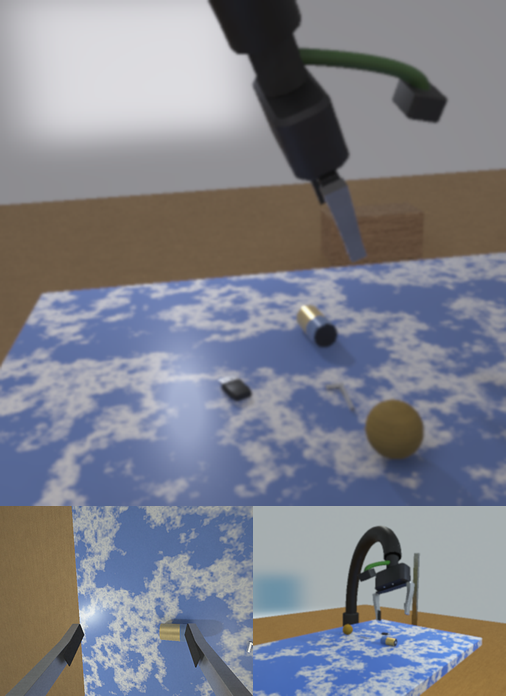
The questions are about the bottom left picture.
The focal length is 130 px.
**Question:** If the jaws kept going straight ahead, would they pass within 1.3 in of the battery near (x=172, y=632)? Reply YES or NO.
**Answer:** NO

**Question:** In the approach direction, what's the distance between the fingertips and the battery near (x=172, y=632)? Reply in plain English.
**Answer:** Depth-wise, along the approach, the battery near (x=172, y=632) lies in front of the fingers by 0.046 m.

